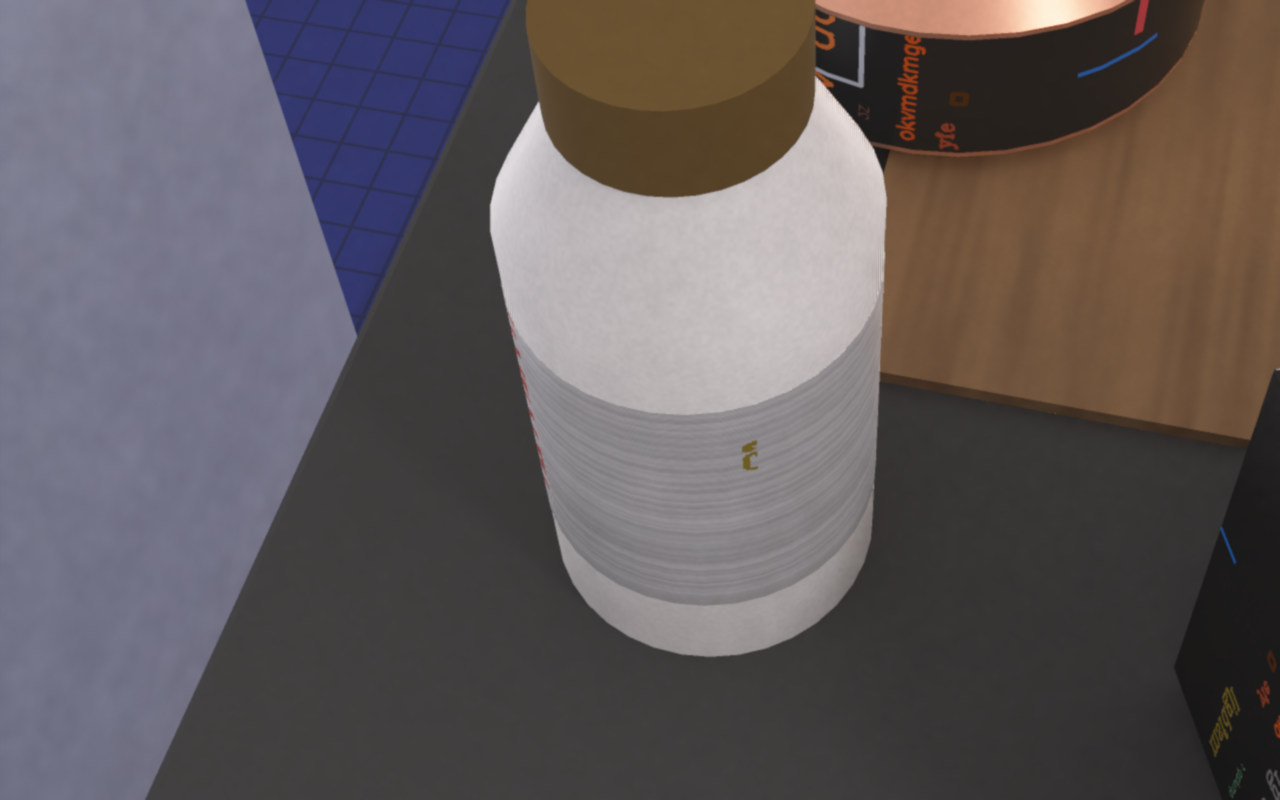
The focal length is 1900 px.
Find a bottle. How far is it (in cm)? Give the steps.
Location: (696, 314)
Endpoints: (511, 328), (881, 328)
Apparent size = 881 - 511 = 370 px
True size ≈ 4.4 cm
Distance from the camera = focal length * true size / apparent size = 1900 * 4.4 / 370 = 22.6 cm
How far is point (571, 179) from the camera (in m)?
0.204
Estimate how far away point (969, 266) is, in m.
0.299
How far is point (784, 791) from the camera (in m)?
0.254
